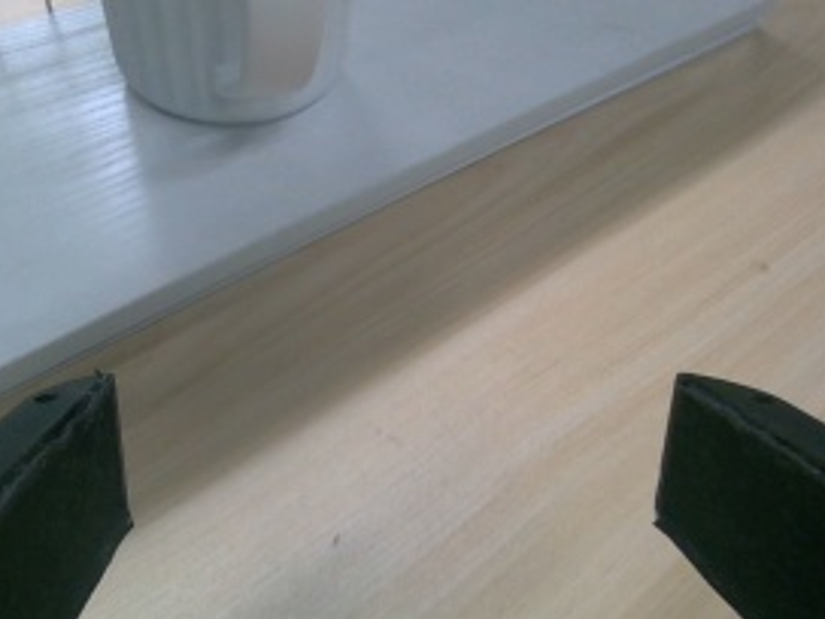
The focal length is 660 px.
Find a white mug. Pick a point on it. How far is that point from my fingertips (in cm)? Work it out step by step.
Where the fingertips would meet: pixel (381, 408), depth ≈ 11.4 cm
White mug: pixel (228, 62), depth ≈ 20.0 cm
Ahead = object depth - fingertip depth = 20.0 - 11.4 = 8.6 cm
Right of the fingertips ≈ -3.9 cm
Down from the fingertips ≈ -10.0 cm
Distance = √(ahead² + right² + down²) = √(8.6² + (-3.9)² + (-10.0)²) = 13.8 cm
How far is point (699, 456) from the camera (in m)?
0.09
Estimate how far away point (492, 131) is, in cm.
23.1
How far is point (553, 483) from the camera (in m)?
0.17
